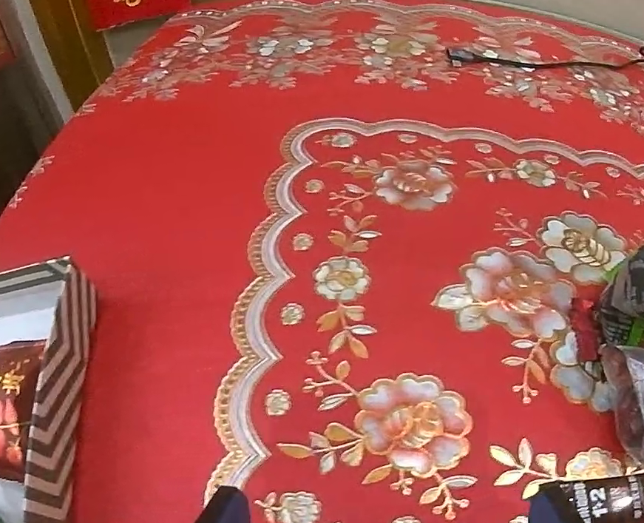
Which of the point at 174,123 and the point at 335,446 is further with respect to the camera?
the point at 174,123

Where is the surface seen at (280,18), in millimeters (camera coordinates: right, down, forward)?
(-53, -268, 444)

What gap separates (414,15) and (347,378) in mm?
414

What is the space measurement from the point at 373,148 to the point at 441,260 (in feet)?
0.320

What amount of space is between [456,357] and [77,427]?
18.5 centimetres

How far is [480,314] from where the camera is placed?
207 mm

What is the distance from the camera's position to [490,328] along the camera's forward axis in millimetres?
202

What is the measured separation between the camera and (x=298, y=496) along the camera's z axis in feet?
0.531

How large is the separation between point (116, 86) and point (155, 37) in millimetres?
112

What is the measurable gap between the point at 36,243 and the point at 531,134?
13.80 inches

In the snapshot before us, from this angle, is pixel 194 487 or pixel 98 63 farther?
pixel 98 63

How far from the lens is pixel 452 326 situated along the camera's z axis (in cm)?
20.4

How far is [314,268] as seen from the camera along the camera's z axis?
0.753 ft

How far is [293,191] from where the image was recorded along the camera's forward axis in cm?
26.6

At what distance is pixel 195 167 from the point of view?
0.289 metres

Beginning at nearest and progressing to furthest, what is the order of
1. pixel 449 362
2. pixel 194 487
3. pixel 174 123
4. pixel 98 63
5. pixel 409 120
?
pixel 194 487
pixel 449 362
pixel 409 120
pixel 174 123
pixel 98 63

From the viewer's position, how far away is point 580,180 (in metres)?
0.267

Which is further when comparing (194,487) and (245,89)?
(245,89)

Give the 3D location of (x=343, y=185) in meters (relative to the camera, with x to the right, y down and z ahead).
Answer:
(0.012, -0.045, 0.266)

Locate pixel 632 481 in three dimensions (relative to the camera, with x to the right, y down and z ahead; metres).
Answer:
(0.131, 0.087, 0.142)

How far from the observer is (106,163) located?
30.9 cm

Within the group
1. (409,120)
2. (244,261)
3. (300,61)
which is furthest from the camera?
(300,61)

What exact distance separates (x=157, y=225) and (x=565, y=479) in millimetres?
254
